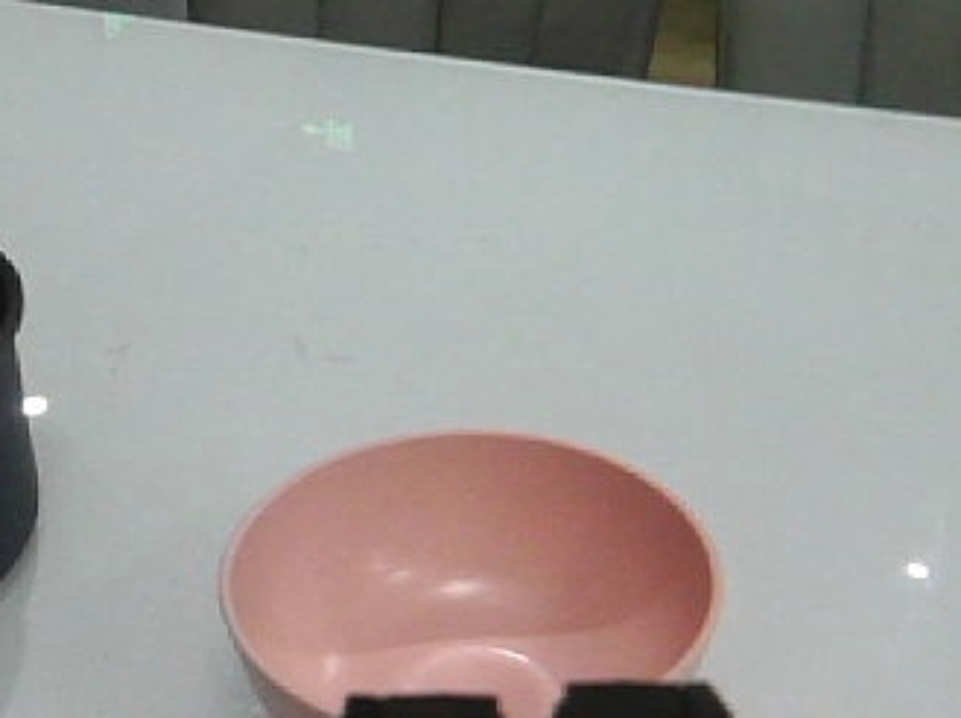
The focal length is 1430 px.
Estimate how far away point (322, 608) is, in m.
0.421
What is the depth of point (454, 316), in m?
0.633
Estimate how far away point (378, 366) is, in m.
0.594
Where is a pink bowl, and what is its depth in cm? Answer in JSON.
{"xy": [509, 567], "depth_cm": 44.5}
